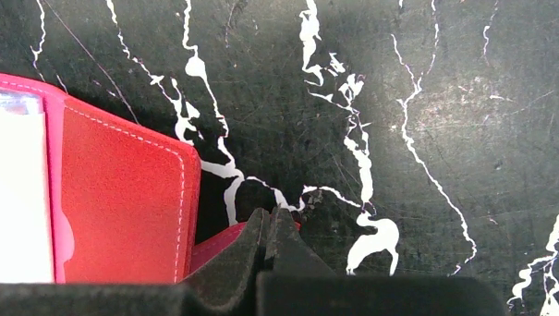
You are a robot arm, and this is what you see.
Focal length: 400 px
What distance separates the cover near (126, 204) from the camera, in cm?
Estimated at 12.3cm.
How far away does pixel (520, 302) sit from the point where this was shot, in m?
The camera is 0.154m from pixel (520, 302).
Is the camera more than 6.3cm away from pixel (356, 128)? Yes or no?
yes
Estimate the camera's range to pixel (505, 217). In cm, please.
It's about 14.3cm away.
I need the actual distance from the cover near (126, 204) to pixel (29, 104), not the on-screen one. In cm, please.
About 5.5cm.
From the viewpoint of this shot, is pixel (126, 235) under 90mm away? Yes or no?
no
